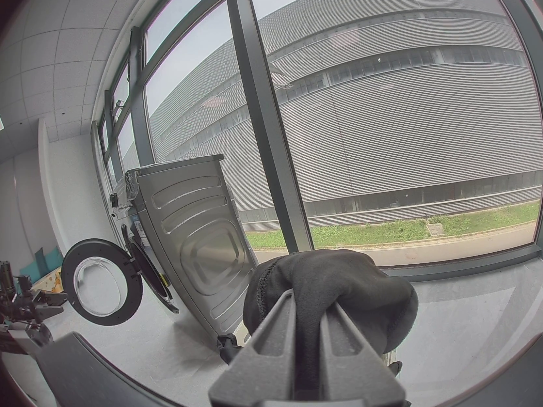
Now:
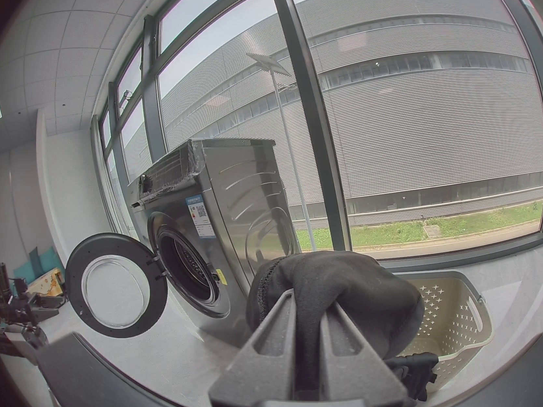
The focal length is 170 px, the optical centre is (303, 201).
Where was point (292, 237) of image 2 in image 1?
[241, 243]
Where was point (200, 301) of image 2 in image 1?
[164, 297]
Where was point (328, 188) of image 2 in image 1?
[278, 198]
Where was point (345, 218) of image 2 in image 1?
[304, 226]
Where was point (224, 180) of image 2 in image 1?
[159, 200]
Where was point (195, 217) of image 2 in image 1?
[139, 231]
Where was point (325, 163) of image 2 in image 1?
[274, 173]
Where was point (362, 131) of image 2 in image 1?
[316, 137]
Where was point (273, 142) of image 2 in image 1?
[221, 156]
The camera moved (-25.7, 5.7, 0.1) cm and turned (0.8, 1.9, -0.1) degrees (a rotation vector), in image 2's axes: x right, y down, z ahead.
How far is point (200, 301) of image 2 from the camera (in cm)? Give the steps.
Match in image 1: (164, 297)
Lens distortion: too large to triangulate
Depth ~ 55.0 cm
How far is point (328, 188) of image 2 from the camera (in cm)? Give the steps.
Match in image 1: (278, 198)
Lens distortion: small
Corrected for the turn = (278, 198) rotated by (-0.8, -1.9, 0.1) degrees = (272, 200)
Shift in x = 272 - 328 = -56 px
Pixels from centre = 272 - 303 = -31 px
Depth = (focal length * move right - pixels from centre * move ahead) / shift = (170 * (-25.7) - (-31) * 0.1) / (-56) = (-4369 - (-3.1)) / (-56) = -4365.9 / (-56) = 78.0 cm
